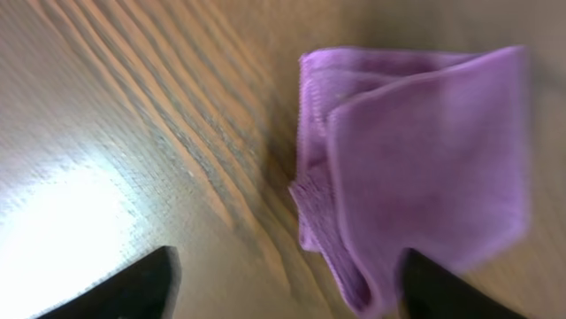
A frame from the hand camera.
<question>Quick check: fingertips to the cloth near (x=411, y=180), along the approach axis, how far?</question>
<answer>80 mm.</answer>
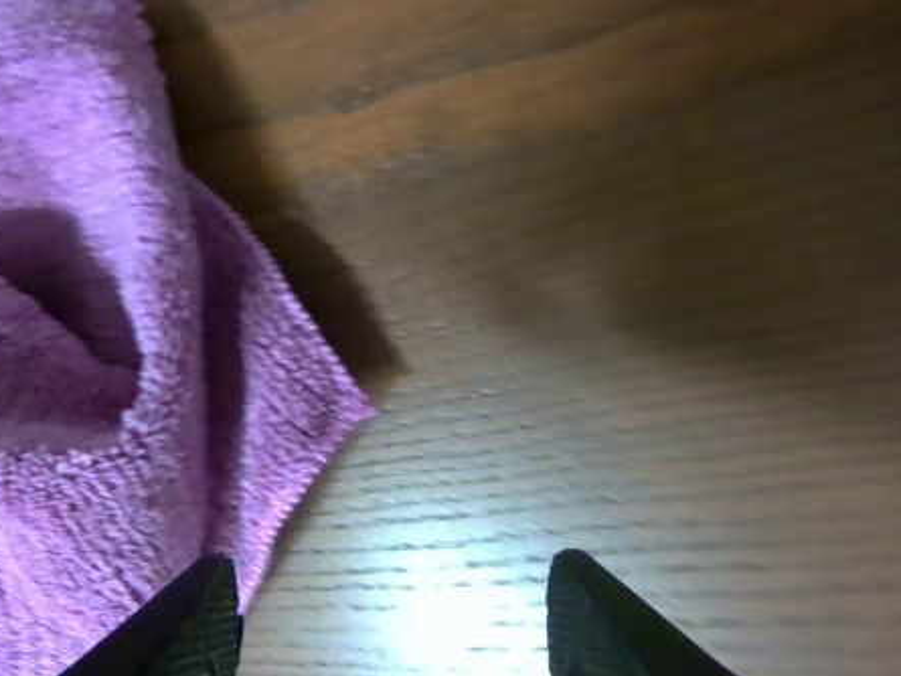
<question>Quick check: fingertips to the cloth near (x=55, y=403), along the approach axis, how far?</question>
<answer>62 mm.</answer>
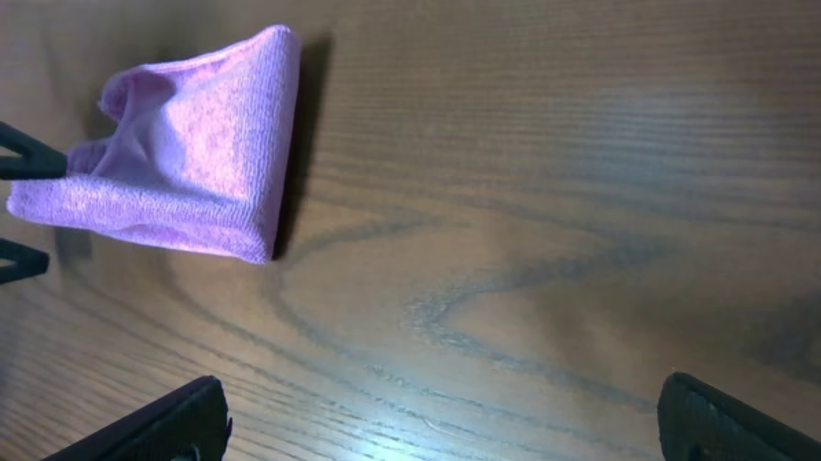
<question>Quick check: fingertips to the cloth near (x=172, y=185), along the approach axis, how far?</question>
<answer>174 mm.</answer>
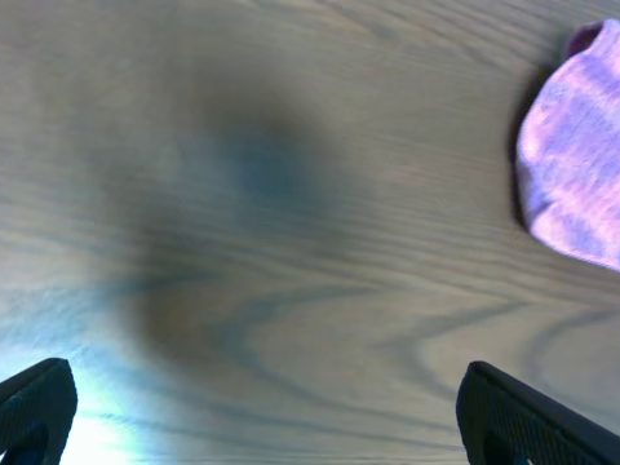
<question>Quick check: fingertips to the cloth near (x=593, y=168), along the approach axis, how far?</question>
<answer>219 mm.</answer>
